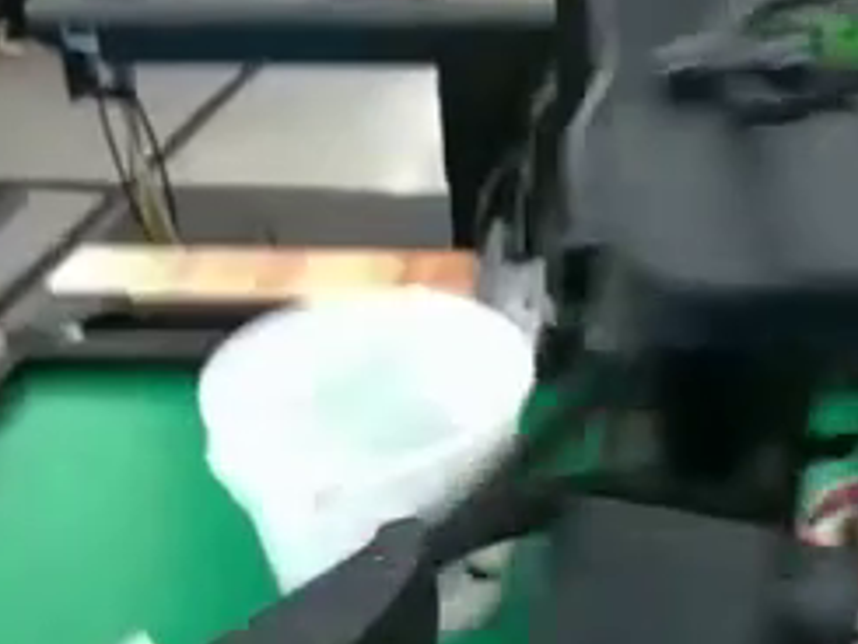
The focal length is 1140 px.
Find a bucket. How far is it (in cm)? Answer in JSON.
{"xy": [362, 393], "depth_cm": 56.6}
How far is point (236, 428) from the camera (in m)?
0.48
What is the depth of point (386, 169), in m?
3.17
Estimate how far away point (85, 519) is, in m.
0.60
